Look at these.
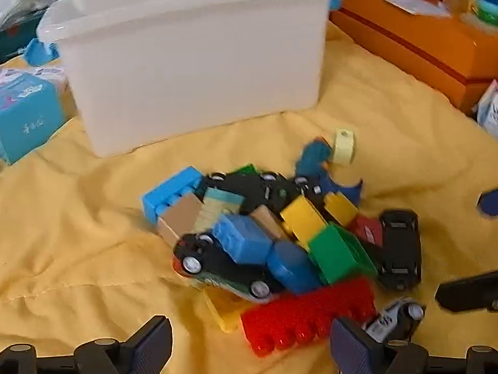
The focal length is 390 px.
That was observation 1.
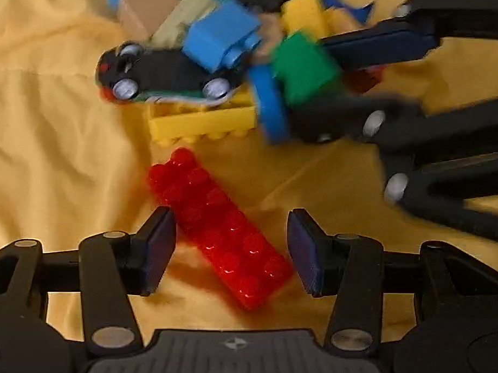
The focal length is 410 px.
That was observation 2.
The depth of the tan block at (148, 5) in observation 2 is 20.9 cm.
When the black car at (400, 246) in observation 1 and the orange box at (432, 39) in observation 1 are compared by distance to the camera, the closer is the black car.
